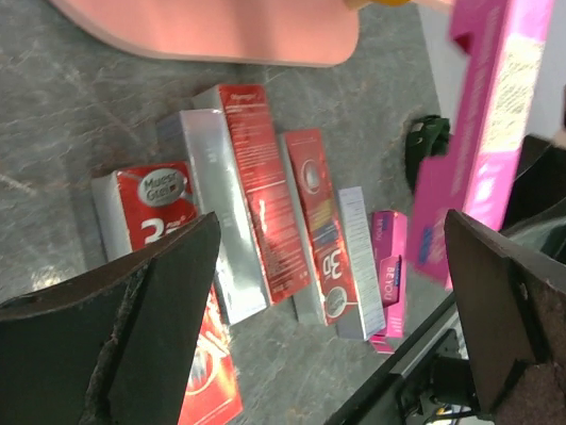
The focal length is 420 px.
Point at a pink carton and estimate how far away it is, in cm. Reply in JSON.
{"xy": [389, 225], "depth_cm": 55.2}
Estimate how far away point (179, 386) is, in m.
0.11
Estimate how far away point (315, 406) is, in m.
0.43
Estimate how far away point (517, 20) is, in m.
0.18
